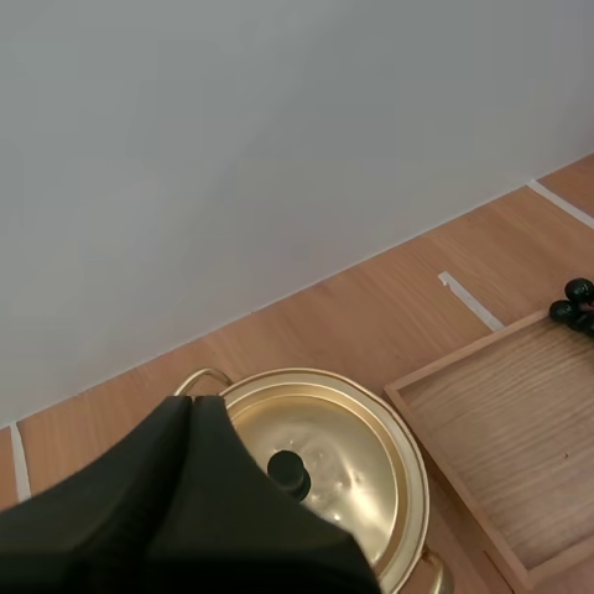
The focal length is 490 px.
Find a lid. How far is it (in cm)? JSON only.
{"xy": [333, 446], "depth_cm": 32.3}
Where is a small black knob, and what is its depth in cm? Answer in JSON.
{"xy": [287, 470], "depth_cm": 29.4}
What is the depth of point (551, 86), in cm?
46.0
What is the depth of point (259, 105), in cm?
35.0
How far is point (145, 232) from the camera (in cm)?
38.7
